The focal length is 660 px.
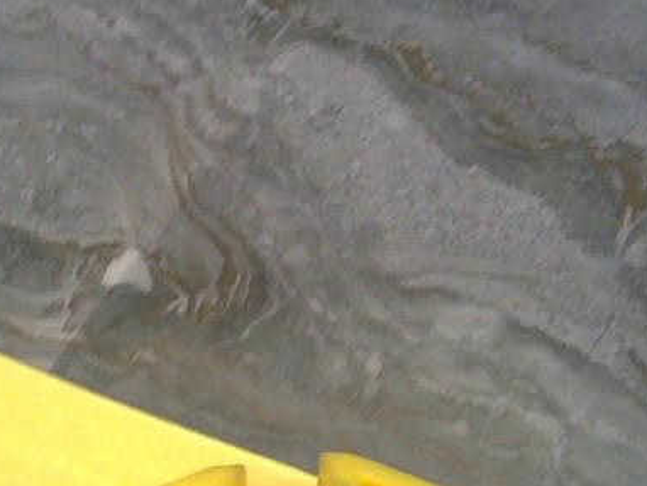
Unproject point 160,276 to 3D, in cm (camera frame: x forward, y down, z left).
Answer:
(26.2, 1.4, 6.6)

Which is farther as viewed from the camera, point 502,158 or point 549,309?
point 502,158

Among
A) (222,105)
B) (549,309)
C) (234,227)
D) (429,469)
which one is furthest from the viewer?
(222,105)

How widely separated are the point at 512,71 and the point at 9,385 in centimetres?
24.3

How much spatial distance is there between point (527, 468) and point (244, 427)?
0.10m

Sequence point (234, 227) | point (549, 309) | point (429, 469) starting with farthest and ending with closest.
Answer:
point (234, 227) → point (549, 309) → point (429, 469)

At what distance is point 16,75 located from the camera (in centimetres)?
31.5

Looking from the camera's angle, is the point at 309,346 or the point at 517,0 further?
the point at 517,0

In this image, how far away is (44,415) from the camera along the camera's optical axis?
0.11 m

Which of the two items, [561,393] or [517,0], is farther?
[517,0]

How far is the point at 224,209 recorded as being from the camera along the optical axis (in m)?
0.27

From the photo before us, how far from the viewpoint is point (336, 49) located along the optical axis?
0.30 m

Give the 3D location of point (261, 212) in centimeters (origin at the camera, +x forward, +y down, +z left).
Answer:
(27.0, -1.2, 2.6)

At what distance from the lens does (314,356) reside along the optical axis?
0.797ft

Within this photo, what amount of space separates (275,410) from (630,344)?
12.6 centimetres

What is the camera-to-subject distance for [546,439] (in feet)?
0.74

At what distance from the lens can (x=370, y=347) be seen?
243 mm

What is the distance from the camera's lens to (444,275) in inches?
9.92

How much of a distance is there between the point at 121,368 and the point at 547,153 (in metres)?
0.19

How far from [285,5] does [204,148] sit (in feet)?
0.28

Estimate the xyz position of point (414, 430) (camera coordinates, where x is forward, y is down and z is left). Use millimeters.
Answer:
(229, 64, -31)

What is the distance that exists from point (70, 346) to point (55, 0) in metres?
0.19

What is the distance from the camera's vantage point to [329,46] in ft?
1.00
